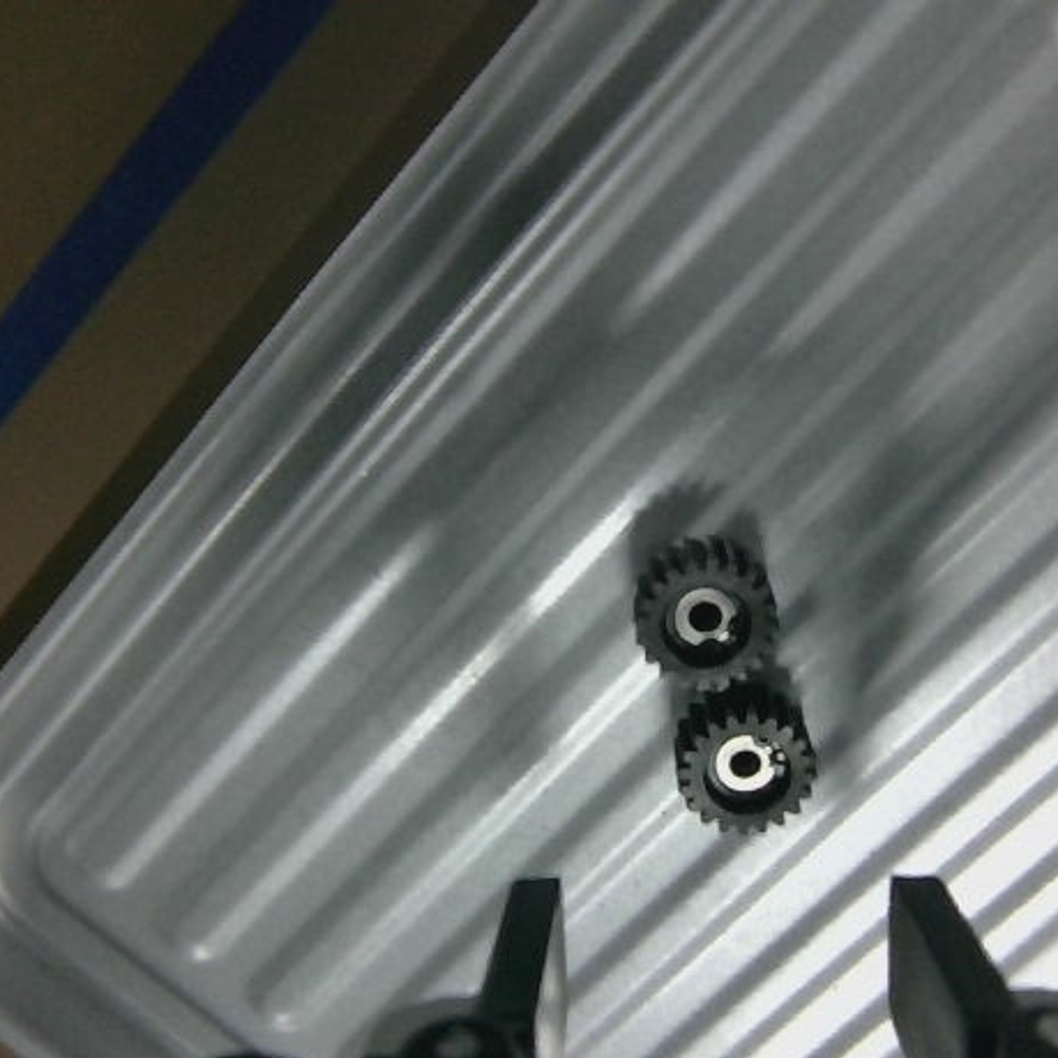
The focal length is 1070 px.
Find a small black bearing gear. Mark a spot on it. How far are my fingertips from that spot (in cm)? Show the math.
Where the fingertips would meet: at (724, 939), depth ≈ 16.0 cm
Small black bearing gear: at (745, 754), depth ≈ 16.5 cm
Forward = object depth - fingertip depth = 16.5 - 16.0 = 0.5 cm
Right of the fingertips ≈ 0.4 cm
Down from the fingertips ≈ -2.7 cm
Distance = √(forward² + right² + down²) = √(0.5² + 0.4² + (-2.7)²) = 2.8 cm
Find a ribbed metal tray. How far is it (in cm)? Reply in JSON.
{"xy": [955, 300], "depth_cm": 15.4}
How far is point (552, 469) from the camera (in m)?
0.163
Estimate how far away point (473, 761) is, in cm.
17.5
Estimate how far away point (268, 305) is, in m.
0.161
